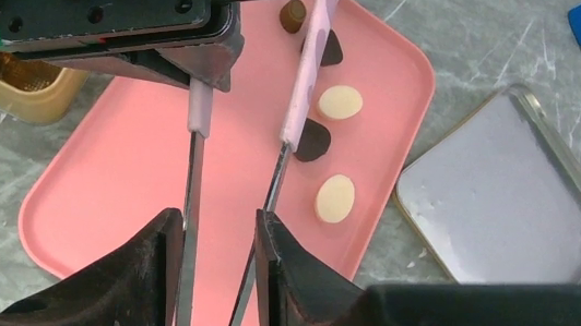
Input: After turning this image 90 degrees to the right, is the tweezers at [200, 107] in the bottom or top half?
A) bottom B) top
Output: B
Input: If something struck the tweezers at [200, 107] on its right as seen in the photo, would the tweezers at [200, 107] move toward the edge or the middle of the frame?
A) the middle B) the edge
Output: B
